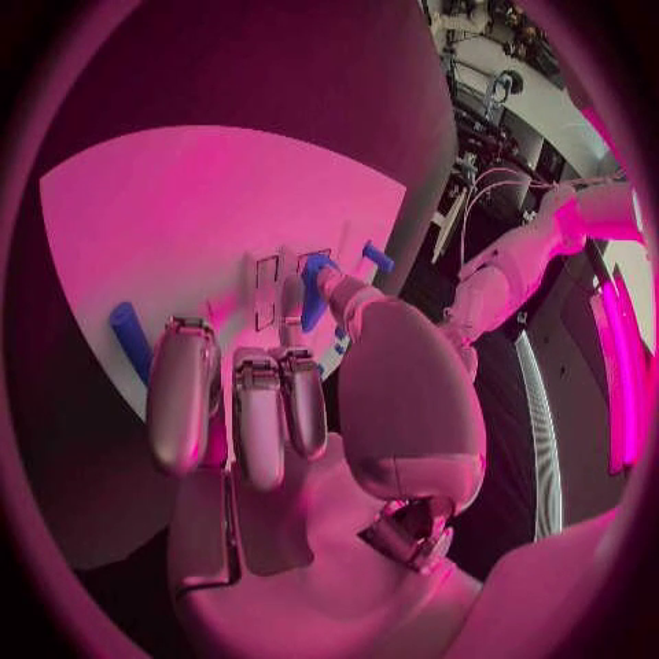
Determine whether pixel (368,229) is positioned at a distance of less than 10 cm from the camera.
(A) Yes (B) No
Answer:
B
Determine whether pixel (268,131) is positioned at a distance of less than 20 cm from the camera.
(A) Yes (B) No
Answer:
A
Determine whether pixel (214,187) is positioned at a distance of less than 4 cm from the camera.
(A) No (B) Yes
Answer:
A
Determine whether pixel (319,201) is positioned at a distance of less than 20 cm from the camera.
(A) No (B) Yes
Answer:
B
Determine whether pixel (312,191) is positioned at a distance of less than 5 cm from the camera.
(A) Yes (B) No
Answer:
B
